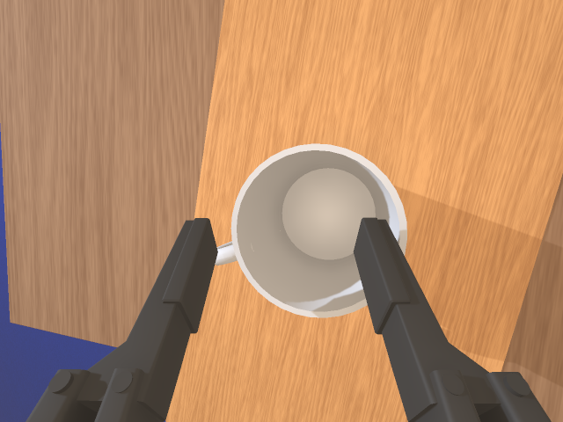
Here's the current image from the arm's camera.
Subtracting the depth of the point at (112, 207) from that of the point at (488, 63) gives -9.1 cm.
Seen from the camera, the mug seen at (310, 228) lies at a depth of 22.0 cm.
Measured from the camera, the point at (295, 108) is 21.9 cm away.
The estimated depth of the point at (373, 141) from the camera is 20.6 cm.
